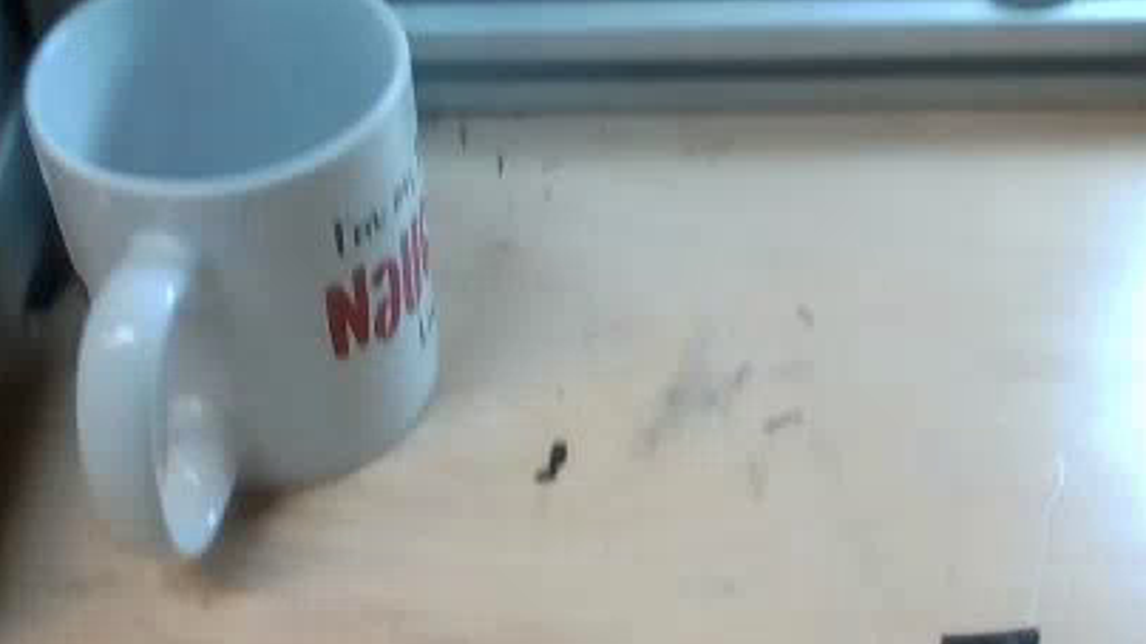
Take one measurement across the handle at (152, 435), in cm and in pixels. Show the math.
Physical size ≈ 6.3 cm
Edges: (120, 261), (175, 553)
Size in the image = √((175 − 120)² + (553 − 261)²) = 297 px
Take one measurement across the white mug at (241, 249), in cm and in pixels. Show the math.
Physical size ≈ 7.5 cm
Edges: (80, 275), (425, 220)
Size in the image = √((425 − 80)² + (275 − 220)²) = 349 px
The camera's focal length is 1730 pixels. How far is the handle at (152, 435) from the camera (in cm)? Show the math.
Distance from the camera = focal length × physical size ÷ size in the image = 1730 × 6.3 ÷ 297 = 36.7 cm
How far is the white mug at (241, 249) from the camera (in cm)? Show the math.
Distance from the camera = focal length × physical size ÷ size in the image = 1730 × 7.5 ÷ 349 = 37.2 cm
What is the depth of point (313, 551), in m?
0.397
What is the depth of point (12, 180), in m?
0.424
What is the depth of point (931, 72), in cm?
47.8
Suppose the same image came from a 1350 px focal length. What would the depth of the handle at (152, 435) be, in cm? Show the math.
Distance from the camera = focal length × physical size ÷ size in the image = 1350 × 6.3 ÷ 297 = 28.6 cm
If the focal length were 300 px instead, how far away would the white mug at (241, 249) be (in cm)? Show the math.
Distance from the camera = focal length × physical size ÷ size in the image = 300 × 7.5 ÷ 349 = 6.4 cm
